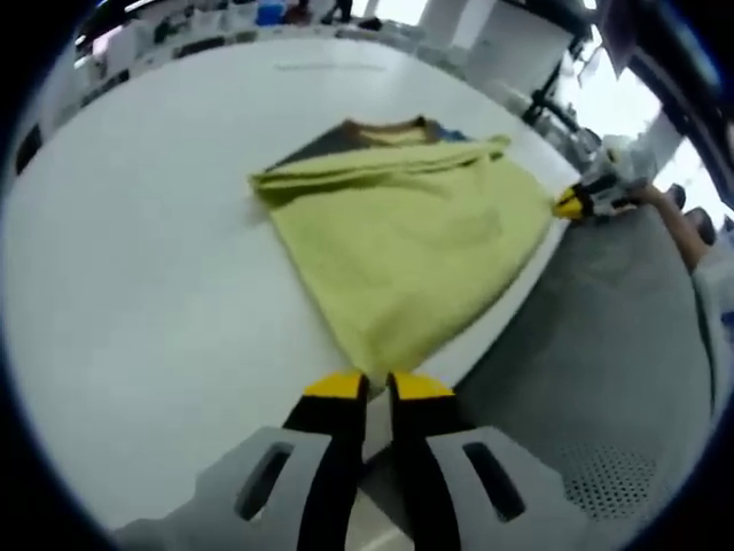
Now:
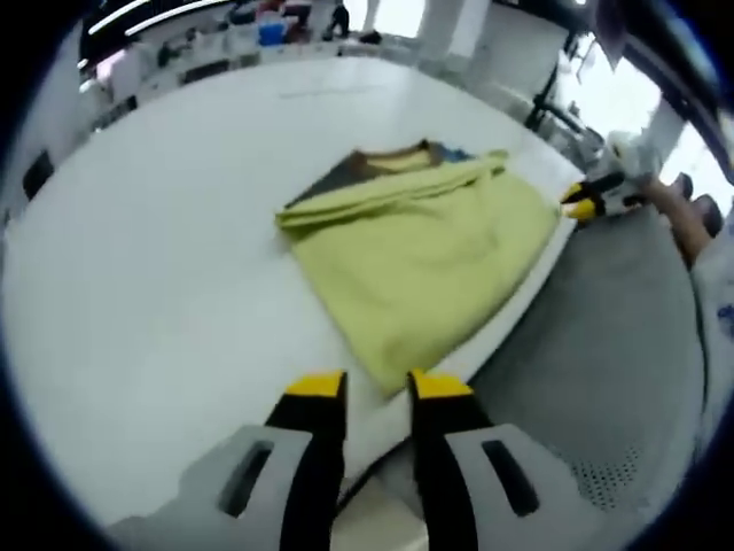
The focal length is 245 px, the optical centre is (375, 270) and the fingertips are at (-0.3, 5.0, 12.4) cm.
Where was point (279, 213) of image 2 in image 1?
[257, 175]
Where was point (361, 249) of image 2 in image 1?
[350, 219]
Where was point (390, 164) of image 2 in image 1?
[384, 137]
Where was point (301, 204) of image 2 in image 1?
[283, 168]
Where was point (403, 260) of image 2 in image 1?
[395, 234]
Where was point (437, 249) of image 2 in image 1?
[433, 227]
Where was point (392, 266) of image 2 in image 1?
[383, 241]
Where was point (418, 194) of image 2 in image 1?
[413, 168]
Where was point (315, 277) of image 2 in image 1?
[294, 247]
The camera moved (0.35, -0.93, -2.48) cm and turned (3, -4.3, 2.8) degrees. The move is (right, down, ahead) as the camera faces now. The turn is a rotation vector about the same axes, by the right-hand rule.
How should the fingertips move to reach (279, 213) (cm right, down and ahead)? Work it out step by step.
Match in image 1: (257, 175)
Lens distortion: too large to triangulate
Estimated depth ≈ 18.1 cm
Right of the camera ≈ -7.7 cm
Down from the camera ≈ -4.6 cm
Offset = (right, down, depth) - fingertips = (-7.7, -4.6, 18.1) - (-0.3, 5.0, 12.4) = (-7.4, -9.6, 5.7) cm
Between the fingers? no
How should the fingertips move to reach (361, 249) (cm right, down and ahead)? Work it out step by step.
Match in image 1: (350, 219)
Lens distortion: small
Corrected for the turn = (350, 219) rotated by (-3, 4.3, -2.8) degrees = (367, 233)
Disparity in y = 233 - 249 = -16 px
Pixels from centre = 233 - 270 = -37 px
Depth = (focal length · move down - pixels from centre · move ahead) / disparity = (245 · (-0.93) - (-37) · (-2.48)) / (-16) = (-227.85 - 91.76) / (-16) = -319.61 / (-16) = 20.0 cm
Right of the camera = (x - centre x) · depth / focal length = (361 - 375) · 20.0 / 245 = -1.1 cm
Down from the camera = (y - centre y) · depth / focal length = (249 - 270) · 20.0 / 245 = -1.7 cm
Offset = (right, down, depth) - fingertips = (-1.1, -1.7, 20.0) - (-0.3, 5.0, 12.4) = (-0.8, -6.7, 7.6) cm
Between the fingers? no
